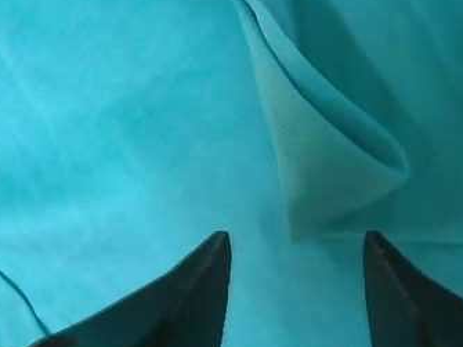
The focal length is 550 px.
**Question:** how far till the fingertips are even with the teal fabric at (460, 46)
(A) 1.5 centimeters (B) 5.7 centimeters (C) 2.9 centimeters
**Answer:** C

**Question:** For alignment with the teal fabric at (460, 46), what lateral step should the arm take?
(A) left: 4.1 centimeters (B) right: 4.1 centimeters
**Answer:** B

